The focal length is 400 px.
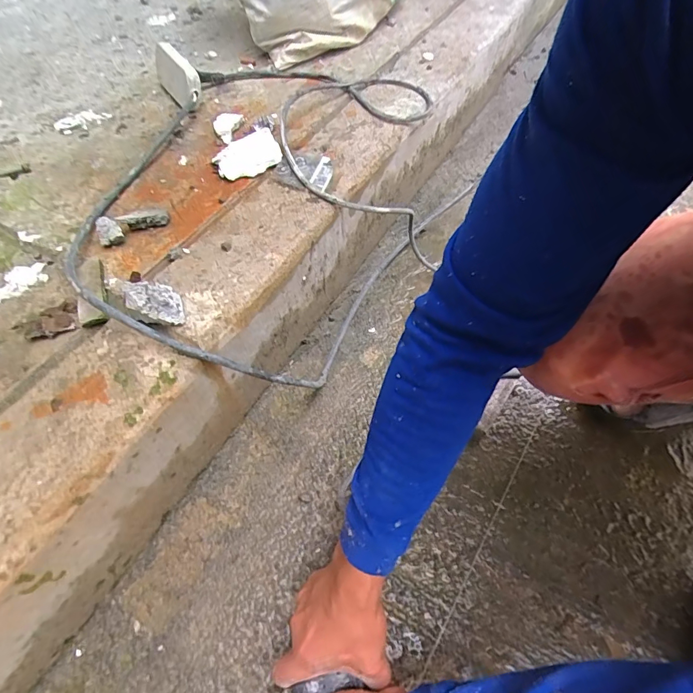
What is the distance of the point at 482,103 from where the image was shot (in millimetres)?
954

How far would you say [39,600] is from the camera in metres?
0.358

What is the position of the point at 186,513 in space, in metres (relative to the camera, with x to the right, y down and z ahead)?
(-0.200, 0.209, 0.507)

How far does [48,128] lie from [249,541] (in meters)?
0.648

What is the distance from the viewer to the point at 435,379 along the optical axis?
30.4 cm

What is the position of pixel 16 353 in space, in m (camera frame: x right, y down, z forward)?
(-0.332, 0.008, 0.407)

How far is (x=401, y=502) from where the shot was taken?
12.92 inches

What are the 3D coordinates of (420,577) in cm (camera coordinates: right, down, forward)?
(8.7, 27.0, 47.2)

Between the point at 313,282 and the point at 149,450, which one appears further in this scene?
the point at 313,282

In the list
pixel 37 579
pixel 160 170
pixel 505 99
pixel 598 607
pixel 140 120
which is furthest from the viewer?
pixel 505 99

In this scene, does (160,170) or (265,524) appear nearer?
(265,524)

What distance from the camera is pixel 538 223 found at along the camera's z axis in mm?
229

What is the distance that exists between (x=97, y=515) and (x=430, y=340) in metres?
0.344

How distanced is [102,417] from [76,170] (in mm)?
378

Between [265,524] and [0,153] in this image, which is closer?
[265,524]

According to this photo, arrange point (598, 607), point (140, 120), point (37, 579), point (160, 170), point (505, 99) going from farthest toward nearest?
point (505, 99) → point (140, 120) → point (160, 170) → point (598, 607) → point (37, 579)

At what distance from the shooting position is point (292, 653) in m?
0.364

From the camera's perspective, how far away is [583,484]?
1.726ft

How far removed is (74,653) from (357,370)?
46.0 centimetres

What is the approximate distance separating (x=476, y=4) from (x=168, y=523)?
1.088m

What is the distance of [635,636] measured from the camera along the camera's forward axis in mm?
441

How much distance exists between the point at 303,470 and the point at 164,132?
20.53 inches

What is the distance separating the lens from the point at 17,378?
0.394 meters
